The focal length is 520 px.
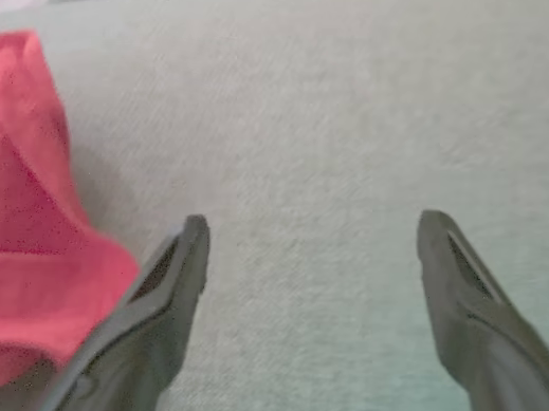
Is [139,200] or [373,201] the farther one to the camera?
[139,200]

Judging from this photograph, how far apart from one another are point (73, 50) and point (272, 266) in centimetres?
24.5

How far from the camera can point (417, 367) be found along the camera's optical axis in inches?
6.27

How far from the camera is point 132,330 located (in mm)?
81

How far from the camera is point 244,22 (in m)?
0.331

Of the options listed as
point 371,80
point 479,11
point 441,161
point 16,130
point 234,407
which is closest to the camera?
point 234,407

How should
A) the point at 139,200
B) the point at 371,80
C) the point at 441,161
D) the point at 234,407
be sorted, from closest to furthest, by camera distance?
the point at 234,407
the point at 441,161
the point at 139,200
the point at 371,80

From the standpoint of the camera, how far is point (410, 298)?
174mm

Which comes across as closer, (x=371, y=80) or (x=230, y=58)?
(x=371, y=80)

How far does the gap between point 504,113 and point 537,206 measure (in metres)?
0.054

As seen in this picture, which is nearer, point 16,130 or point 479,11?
point 16,130

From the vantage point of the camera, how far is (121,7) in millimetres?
402

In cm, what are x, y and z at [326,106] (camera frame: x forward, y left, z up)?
(24.9, -2.5, 4.8)

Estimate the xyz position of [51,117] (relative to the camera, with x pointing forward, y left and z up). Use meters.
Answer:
(0.207, 0.087, 0.034)

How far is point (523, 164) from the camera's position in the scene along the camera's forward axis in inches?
7.85

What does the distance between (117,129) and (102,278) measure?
0.104 m

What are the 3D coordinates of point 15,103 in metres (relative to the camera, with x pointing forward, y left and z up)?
(0.193, 0.094, 0.037)

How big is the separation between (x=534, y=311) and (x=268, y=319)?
0.087m

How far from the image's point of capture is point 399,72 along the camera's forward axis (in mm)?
256

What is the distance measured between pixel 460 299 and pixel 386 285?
95mm

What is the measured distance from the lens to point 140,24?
0.364 m

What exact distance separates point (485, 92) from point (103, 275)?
18.1cm

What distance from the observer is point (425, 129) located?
22.3cm
